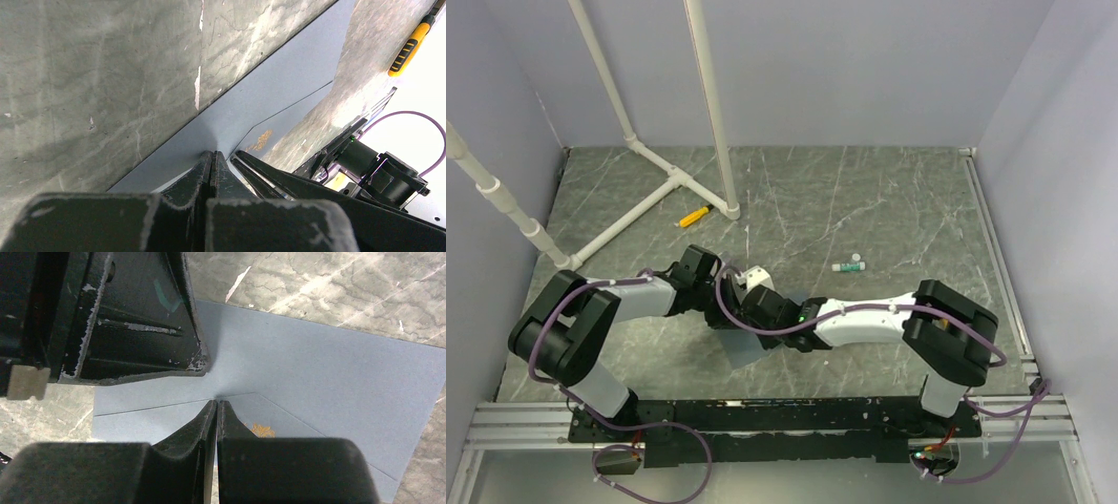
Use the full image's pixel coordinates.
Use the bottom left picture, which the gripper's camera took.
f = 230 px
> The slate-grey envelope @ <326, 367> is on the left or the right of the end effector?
right
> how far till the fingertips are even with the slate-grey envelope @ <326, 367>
16 mm
